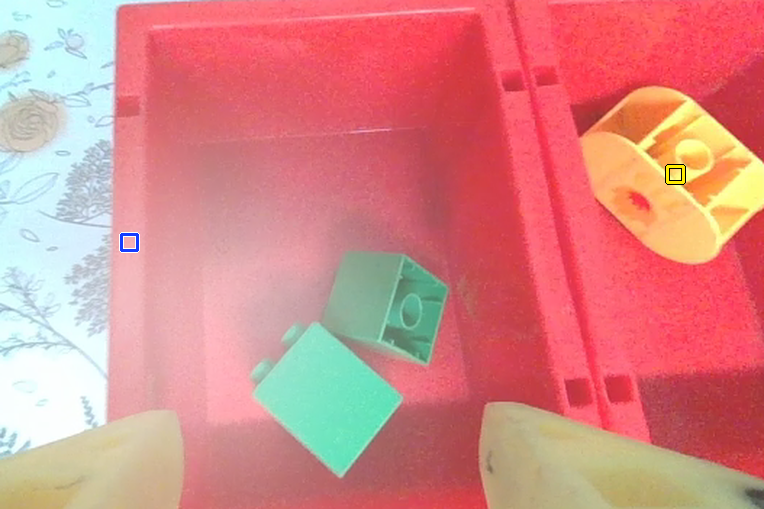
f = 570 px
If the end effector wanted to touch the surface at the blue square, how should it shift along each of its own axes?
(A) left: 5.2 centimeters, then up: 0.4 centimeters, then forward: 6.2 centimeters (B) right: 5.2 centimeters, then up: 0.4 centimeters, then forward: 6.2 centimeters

(A) left: 5.2 centimeters, then up: 0.4 centimeters, then forward: 6.2 centimeters

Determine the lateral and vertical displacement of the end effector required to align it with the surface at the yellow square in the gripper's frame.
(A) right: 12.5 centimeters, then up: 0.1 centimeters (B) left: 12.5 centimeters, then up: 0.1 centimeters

(A) right: 12.5 centimeters, then up: 0.1 centimeters

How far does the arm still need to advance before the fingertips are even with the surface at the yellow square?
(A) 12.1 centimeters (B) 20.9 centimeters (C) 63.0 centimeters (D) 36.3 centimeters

(A) 12.1 centimeters

